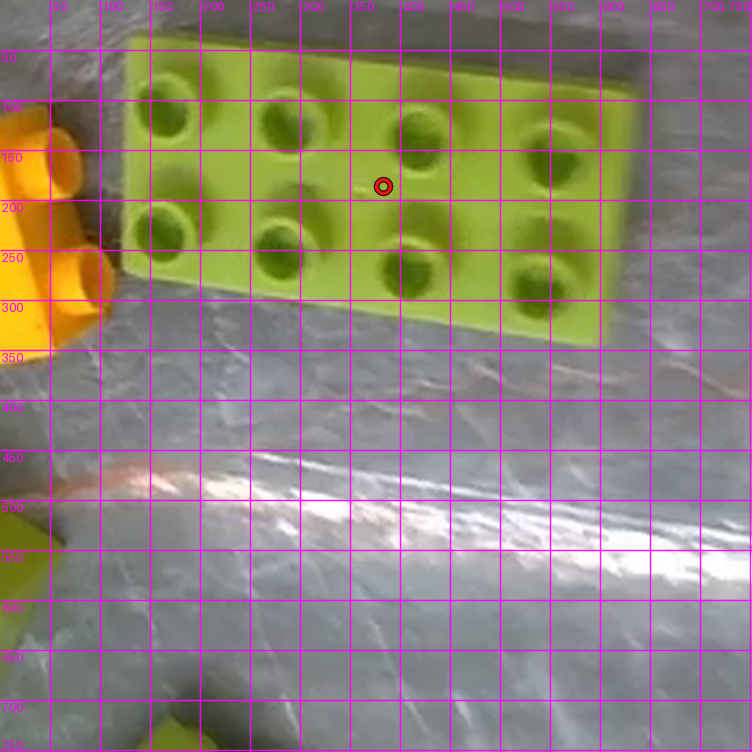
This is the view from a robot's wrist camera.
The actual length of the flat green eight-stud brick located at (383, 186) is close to six centimetres.
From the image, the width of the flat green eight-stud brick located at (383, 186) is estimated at three centimetres.
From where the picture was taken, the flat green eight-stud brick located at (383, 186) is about fifteen centimetres away.
